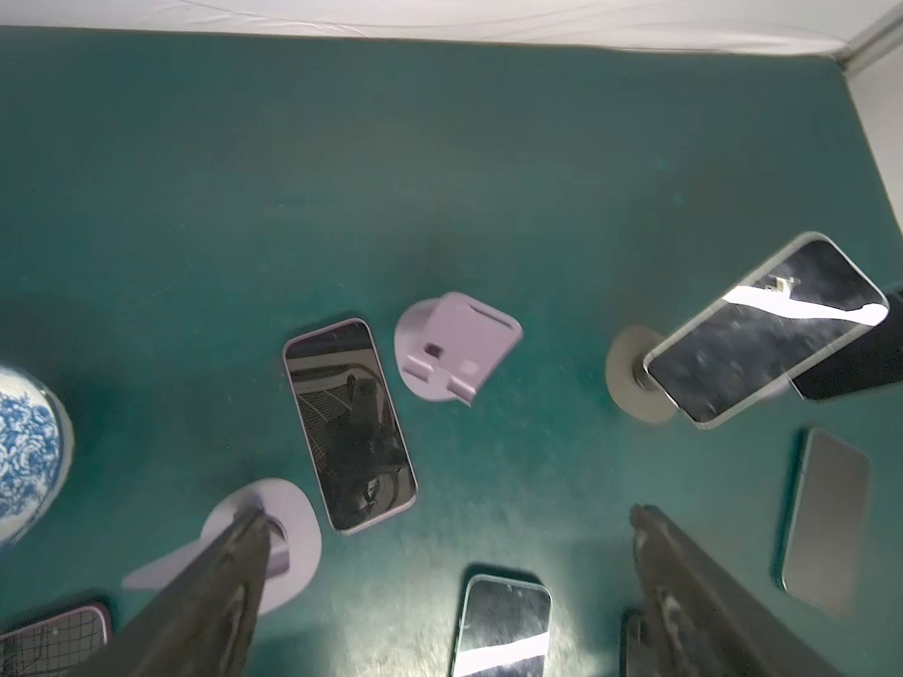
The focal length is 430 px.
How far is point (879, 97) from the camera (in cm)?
56.8
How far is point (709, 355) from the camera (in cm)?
32.5
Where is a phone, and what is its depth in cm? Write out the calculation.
Pixel: (335, 373)
Endpoints: (306, 438), (394, 413)
Span in pixels = √((394 - 306)² + (438 - 413)²) = 91 px
Physical span ≈ 7.2 cm
Distance from the camera = focal length · physical span / span in pixels = 430 · 7.2 / 91 = 34.0 cm
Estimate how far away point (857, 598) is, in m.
0.394
